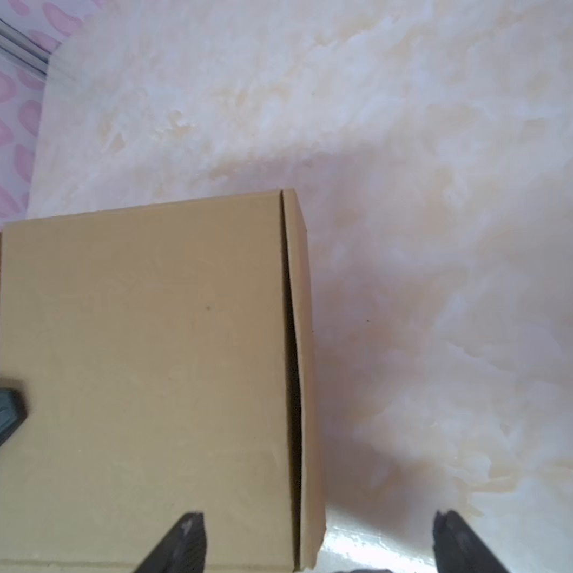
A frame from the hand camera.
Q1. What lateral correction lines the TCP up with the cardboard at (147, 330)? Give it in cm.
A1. 7.6 centimeters left to line up with the cardboard at (147, 330).

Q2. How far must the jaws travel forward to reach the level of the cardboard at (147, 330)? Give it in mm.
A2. Roughly 88 millimeters.

